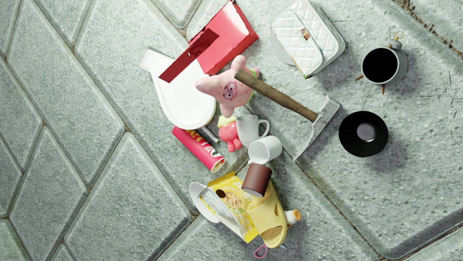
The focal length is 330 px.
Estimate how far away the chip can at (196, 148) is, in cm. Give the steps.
Opposite edges: (176, 126), (219, 169)
True size parallel to the image plane ~ 22.3 cm
Size in the image = sqrt((219 - 176)**2 + (169 - 126)**2) = 61 px
Distance = focal length * true size / size in the image = 330 * 22.3 / 61 = 120.6 cm
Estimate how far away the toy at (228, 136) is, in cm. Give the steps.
Opposite edges: (223, 115), (232, 152)
True size parallel to the image plane ~ 12.9 cm
Size in the image = sqrt((232 - 223)**2 + (152 - 115)**2) = 38 px
Distance = focal length * true size / size in the image = 330 * 12.9 / 38 = 112.0 cm
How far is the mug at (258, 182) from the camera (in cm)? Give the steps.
Opposite edges: (263, 164), (251, 195)
True size parallel to the image plane ~ 10.0 cm
Size in the image = sqrt((263 - 251)**2 + (195 - 164)**2) = 33 px
Distance = focal length * true size / size in the image = 330 * 10.0 / 33 = 100.0 cm
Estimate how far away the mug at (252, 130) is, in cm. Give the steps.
Opposite edges: (236, 128), (269, 128)
True size parallel to the image plane ~ 10.8 cm
Size in the image = 269 - 236 = 33 px
Distance = focal length * true size / size in the image = 330 * 10.8 / 33 = 108.0 cm
